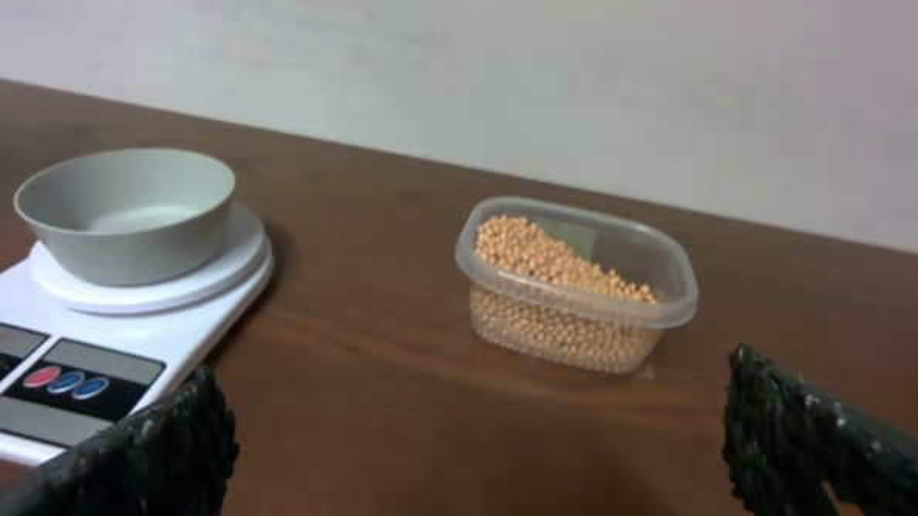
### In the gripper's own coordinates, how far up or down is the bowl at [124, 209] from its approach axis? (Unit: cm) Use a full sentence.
The up/down offset of the bowl at [124, 209] from the tool axis, in the gripper's frame, is 6.1cm down.

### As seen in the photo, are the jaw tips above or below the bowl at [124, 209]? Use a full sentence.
The jaw tips appear below the bowl at [124, 209] in the photo.

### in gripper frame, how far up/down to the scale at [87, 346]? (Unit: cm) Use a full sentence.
The gripper's vertical error to the scale at [87, 346], expressed in its own frame, is 10.3cm down.

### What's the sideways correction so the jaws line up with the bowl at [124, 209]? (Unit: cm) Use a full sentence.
The sideways correction needed to align the end effector with the bowl at [124, 209] is 24.9cm to the left.

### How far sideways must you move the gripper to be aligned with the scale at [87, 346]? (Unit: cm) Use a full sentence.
The side-to-side move that centers the gripper on the scale at [87, 346] is 21.5cm to the left.

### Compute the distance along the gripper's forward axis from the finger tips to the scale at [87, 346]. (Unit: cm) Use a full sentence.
For the fingertips to be even with the scale at [87, 346], the arm must advance 15.6cm.

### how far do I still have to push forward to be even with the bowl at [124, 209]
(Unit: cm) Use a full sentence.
Along where the gripper points, the separation between its tips and the bowl at [124, 209] is 26.3cm.

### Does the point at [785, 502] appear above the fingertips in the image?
No.

